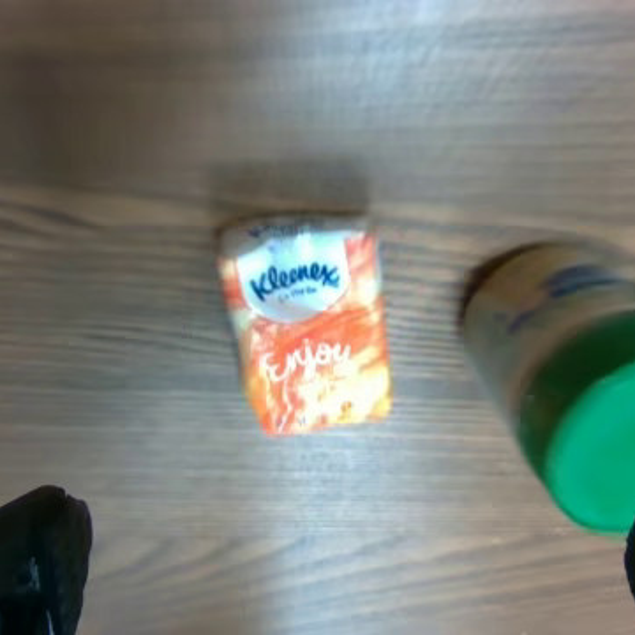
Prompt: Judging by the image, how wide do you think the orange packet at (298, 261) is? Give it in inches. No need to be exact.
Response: approx. 2 inches

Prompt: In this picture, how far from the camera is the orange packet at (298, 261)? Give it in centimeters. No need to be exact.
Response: approx. 18 centimeters

